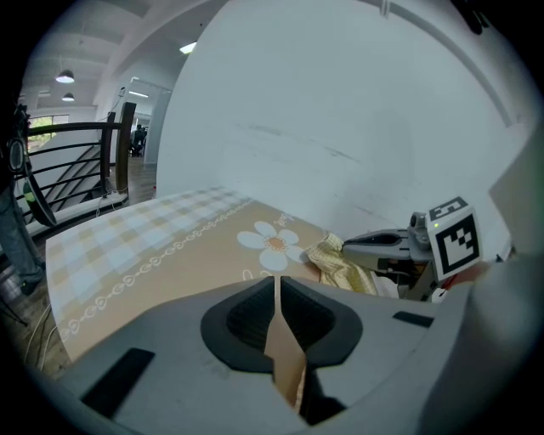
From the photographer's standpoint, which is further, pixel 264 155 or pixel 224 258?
pixel 264 155

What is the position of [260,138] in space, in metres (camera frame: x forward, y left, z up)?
(0.454, 0.053, 0.305)

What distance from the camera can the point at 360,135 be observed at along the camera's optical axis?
35.9 centimetres

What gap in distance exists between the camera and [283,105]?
0.394 m

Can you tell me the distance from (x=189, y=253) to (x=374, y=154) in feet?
1.987

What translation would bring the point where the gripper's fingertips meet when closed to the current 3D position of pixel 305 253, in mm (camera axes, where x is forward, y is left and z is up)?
(197, -70, -41)

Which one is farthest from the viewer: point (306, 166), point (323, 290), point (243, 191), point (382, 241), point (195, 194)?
point (243, 191)

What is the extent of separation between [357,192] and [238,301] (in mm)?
505

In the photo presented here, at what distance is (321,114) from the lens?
14.65 inches

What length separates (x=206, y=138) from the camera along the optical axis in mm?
510

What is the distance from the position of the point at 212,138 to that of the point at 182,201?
36.1 cm

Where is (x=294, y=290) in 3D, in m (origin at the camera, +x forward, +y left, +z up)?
(0.087, -0.015, -0.056)

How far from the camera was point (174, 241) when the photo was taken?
0.199 metres

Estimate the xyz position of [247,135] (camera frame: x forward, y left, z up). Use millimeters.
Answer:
(463, 107, 325)

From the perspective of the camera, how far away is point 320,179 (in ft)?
1.462

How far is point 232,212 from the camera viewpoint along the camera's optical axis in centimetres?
37.1

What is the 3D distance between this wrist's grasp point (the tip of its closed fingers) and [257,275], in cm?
11.2

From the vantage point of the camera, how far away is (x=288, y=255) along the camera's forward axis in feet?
0.926

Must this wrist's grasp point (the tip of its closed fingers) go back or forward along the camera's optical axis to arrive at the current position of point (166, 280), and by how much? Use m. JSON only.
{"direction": "forward", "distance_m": 0.024}

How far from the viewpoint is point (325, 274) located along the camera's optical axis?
24.2 centimetres

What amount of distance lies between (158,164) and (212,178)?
506 mm

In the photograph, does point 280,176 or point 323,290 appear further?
point 280,176

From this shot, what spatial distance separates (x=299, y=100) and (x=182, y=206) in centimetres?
53.2

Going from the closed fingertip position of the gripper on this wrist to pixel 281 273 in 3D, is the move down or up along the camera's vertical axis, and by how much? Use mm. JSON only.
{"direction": "down", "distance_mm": 54}

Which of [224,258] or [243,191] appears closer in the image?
[224,258]

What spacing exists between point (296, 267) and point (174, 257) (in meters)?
0.226

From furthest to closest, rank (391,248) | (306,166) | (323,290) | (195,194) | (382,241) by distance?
1. (306,166)
2. (195,194)
3. (382,241)
4. (391,248)
5. (323,290)
